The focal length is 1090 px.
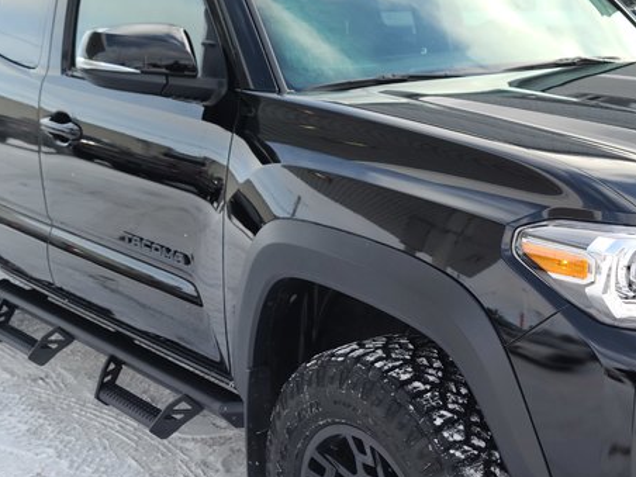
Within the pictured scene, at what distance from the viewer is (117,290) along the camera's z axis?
3534 millimetres

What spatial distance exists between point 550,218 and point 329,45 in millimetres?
1152

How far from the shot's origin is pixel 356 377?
7.80 feet

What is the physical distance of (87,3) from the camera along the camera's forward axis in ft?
12.2

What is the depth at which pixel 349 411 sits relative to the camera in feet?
7.85

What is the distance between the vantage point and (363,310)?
284 cm

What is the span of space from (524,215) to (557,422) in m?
0.40

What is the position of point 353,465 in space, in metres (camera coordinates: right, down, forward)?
(0.09, 0.54, 2.59)

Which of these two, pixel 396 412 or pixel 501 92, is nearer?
pixel 396 412

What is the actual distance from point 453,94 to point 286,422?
0.92 meters

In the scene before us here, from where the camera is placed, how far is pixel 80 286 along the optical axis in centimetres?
379

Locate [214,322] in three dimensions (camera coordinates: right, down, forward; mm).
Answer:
(-277, 231, 3029)

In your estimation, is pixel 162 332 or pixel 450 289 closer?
pixel 450 289

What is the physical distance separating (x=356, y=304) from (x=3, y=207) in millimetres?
1803

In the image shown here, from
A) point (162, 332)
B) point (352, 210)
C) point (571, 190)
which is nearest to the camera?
point (571, 190)

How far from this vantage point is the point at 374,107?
104 inches

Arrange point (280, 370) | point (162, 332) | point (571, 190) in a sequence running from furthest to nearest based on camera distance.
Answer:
1. point (162, 332)
2. point (280, 370)
3. point (571, 190)

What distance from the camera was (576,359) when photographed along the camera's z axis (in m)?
1.98

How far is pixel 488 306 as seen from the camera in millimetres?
2100

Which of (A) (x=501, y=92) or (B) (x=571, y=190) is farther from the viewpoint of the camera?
(A) (x=501, y=92)

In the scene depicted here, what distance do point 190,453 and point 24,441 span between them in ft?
2.13

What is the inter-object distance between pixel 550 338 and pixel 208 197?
3.99 ft

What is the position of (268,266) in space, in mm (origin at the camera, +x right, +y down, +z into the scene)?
(-117, 68, 2657)
